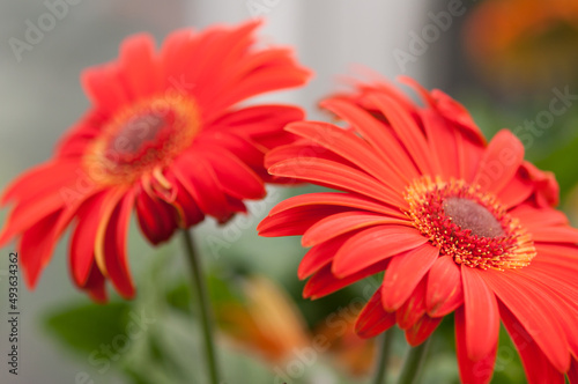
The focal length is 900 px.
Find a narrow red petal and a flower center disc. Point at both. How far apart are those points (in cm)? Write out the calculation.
Narrow red petal: pixel (336, 178), depth ≈ 17.3 cm
Flower center disc: pixel (468, 224), depth ≈ 18.8 cm
Offset in the image plane ≈ 3.0 cm
Depth offset = 18.8 − 17.3 = 1.5 cm
Straight-line distance = √(offset in the image plane² + depth offset²) = √(3.0² + 1.5²) = 3.4 cm
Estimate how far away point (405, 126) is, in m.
0.191
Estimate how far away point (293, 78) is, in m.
0.196
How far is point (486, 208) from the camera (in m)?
0.194
